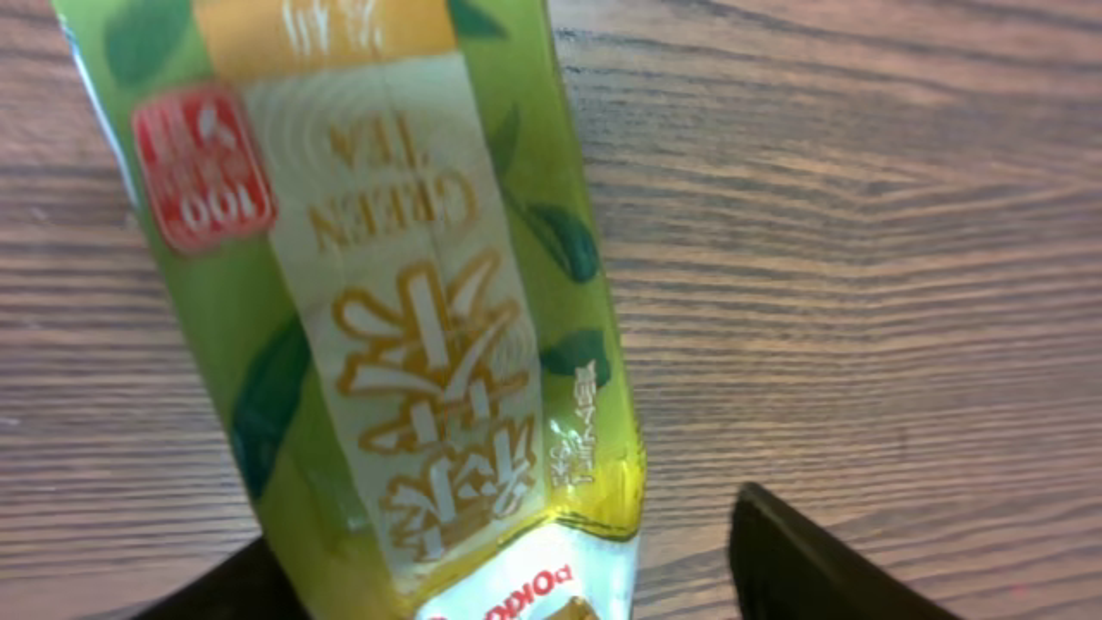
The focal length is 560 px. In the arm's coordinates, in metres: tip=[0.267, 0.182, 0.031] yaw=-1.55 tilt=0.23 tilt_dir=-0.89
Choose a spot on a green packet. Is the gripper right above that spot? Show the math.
Green packet: pixel (396, 462)
Where the gripper would land: (544, 512)
Error right in the picture: about -0.020 m
Error up in the picture: about 0.025 m
Picture right, in the arm's axes = (cos(yaw), sin(yaw)) = (cos(-1.55), sin(-1.55)) = (0.021, -1.000)
Picture up, in the arm's axes = (-sin(yaw), cos(yaw)) = (1.000, 0.021)
Move = error right * picture right + error up * picture up = -0.020 * (0.021, -1.000) + 0.025 * (1.000, 0.021) = (0.025, 0.021) m
Target = tip + move = (0.267, 0.182) + (0.025, 0.021) = (0.292, 0.203) m
Length of the move = sqrt(0.025^2 + 0.021^2) = 0.033 m
Lined up (within 0.02 m)? 0.033 >= 0.02, so no
